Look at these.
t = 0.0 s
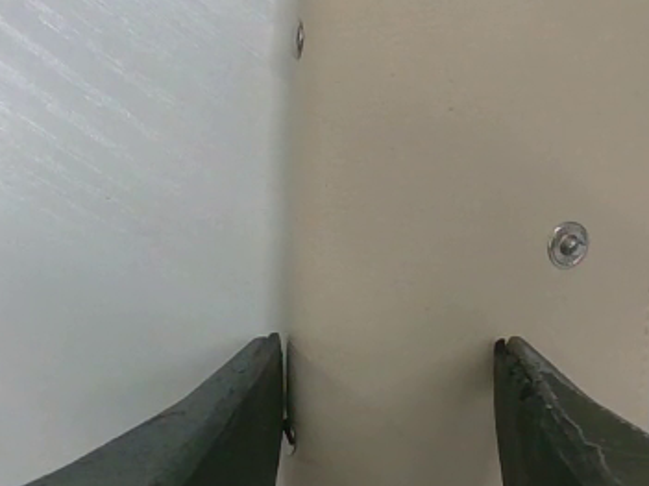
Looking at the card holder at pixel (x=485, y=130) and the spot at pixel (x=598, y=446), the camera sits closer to the spot at pixel (x=598, y=446).
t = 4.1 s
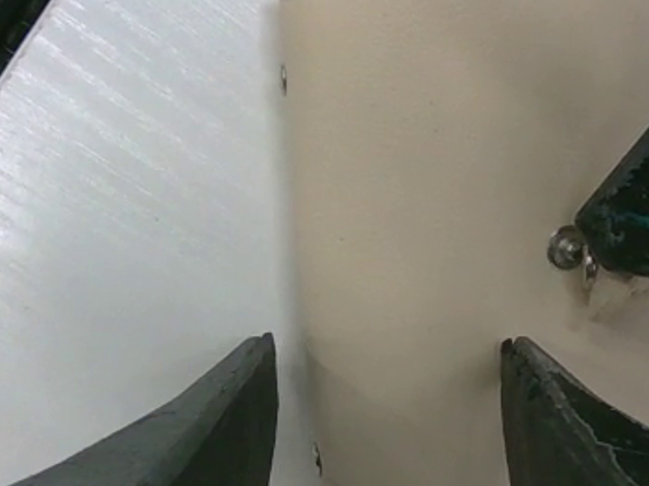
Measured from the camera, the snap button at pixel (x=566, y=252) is 147 millimeters away.
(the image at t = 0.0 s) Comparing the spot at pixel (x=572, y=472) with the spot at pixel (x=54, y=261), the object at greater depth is the spot at pixel (x=54, y=261).
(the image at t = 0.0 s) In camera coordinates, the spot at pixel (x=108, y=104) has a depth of 142 millimeters.
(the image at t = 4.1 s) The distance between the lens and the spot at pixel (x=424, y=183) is 143 millimeters.
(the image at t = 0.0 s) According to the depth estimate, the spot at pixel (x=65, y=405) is 148 millimeters from the camera.
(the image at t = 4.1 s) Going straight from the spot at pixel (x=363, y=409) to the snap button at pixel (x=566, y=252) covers 48 millimeters.
